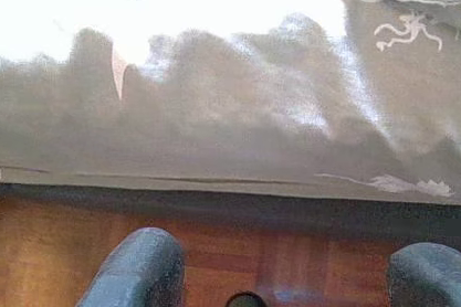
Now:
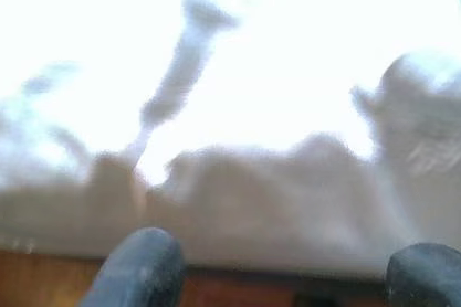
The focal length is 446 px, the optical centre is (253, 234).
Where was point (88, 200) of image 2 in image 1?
[68, 79]
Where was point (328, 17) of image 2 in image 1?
out of view
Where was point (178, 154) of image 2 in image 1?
[158, 26]
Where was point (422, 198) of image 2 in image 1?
[385, 74]
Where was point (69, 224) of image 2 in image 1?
[46, 111]
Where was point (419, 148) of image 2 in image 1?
[382, 22]
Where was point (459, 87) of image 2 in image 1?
out of view
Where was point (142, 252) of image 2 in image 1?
on the gripper
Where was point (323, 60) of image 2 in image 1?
out of view
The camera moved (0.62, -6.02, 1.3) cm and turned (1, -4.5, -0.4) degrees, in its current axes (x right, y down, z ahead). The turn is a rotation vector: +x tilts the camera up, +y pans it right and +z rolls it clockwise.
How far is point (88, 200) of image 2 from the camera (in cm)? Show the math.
In image 1: (68, 79)
Lens distortion: small
Corrected for the turn = (68, 79) rotated by (-1, 4.5, 0.4) degrees = (110, 91)
Parallax in y = 91 - 200 = -109 px
Pixels from centre = 91 - 234 = -143 px
Depth = (focal length · move down - pixels from centre · move ahead) / parallax = (446 · (-6.02) - (-143) · 1.3) / (-109) = (-2684.92 - (-185.9)) / (-109) = -2499.02 / (-109) = 22.9 cm
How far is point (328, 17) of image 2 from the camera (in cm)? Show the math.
In image 1: out of view, so can't triangulate
Estimated depth ≈ 19.7 cm
